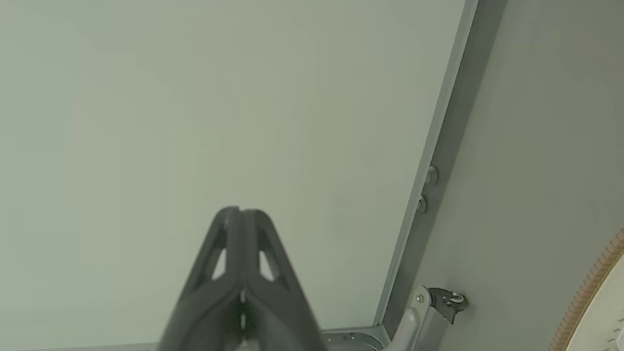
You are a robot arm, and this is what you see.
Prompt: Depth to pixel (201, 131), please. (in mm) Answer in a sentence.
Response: Pixel (201, 131) is at a depth of 710 mm.

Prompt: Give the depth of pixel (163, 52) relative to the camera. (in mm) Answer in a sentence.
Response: Relative to the camera, pixel (163, 52) sits at a depth of 633 mm.

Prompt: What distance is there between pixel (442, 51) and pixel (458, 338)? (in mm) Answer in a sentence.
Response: The distance of pixel (442, 51) from pixel (458, 338) is about 517 mm.

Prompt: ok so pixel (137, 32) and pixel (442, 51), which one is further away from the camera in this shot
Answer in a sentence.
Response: Between pixel (137, 32) and pixel (442, 51), the greater distance from the camera belongs to pixel (442, 51).

